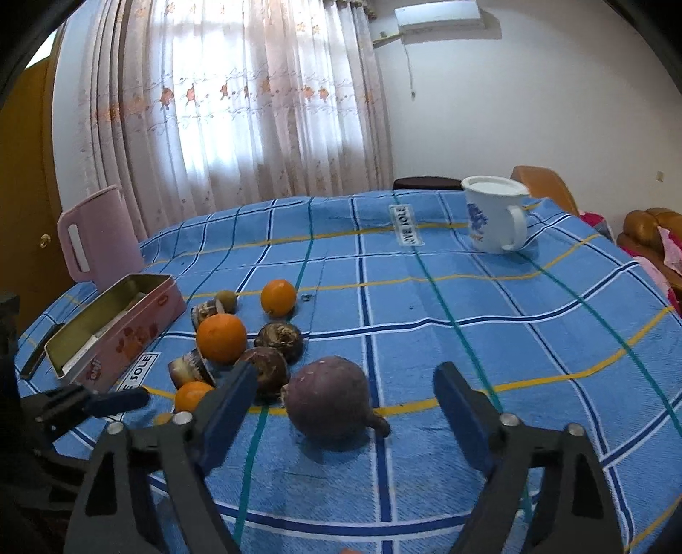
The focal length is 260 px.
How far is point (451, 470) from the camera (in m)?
0.108
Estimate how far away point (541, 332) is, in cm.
18.2
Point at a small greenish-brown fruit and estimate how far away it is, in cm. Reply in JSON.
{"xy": [280, 335], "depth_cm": 19.8}
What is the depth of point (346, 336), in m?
0.219
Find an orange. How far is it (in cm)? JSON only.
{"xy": [221, 333], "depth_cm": 19.4}
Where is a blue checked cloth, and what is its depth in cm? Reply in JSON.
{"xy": [564, 306], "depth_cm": 19.5}
